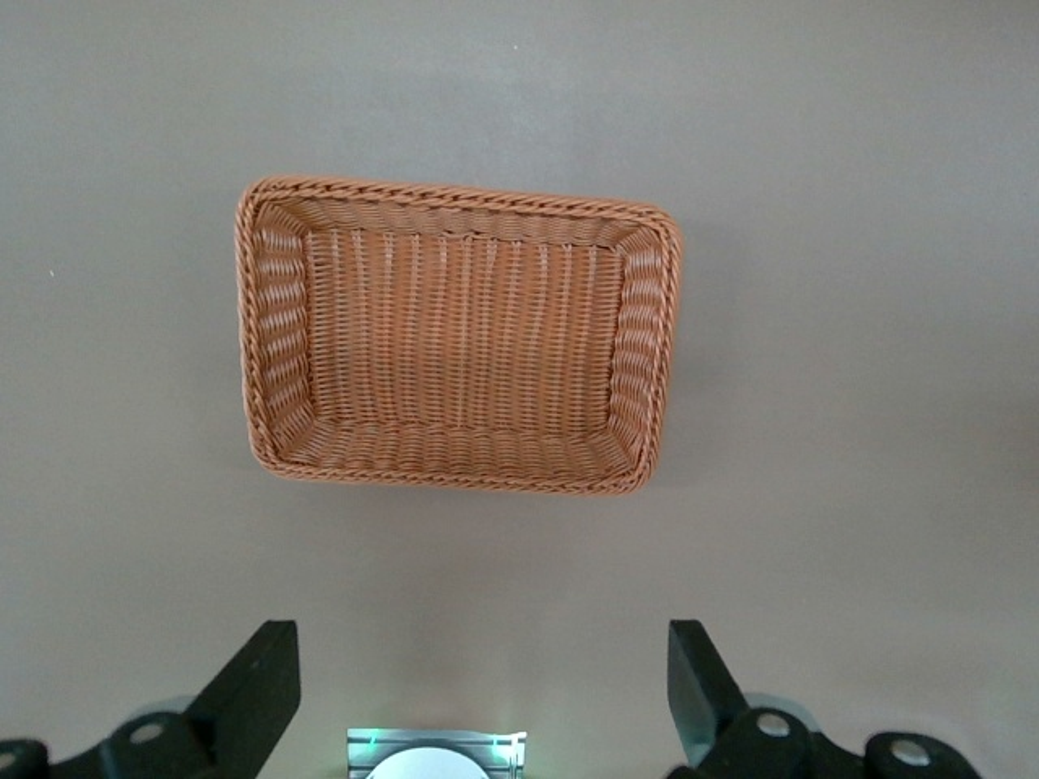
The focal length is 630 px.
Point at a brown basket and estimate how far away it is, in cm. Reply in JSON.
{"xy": [456, 195], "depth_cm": 47.8}
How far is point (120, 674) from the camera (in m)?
0.65
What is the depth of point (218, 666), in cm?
64.9
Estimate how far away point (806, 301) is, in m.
0.57
